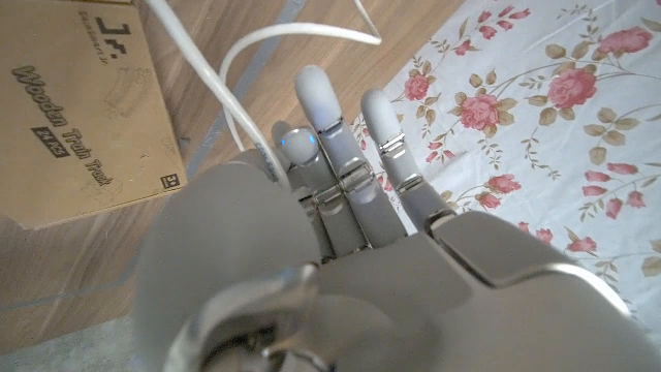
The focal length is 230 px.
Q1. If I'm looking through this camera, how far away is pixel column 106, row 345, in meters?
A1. The depth is 0.610m.

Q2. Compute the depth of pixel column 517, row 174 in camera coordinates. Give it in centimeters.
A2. 35.4cm.

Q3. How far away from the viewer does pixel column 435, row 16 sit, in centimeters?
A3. Approximately 40.1cm.

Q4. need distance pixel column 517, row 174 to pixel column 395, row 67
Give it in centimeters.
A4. I get 27.2cm.

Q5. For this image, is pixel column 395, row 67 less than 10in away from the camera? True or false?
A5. false

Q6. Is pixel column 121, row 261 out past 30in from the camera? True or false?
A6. false

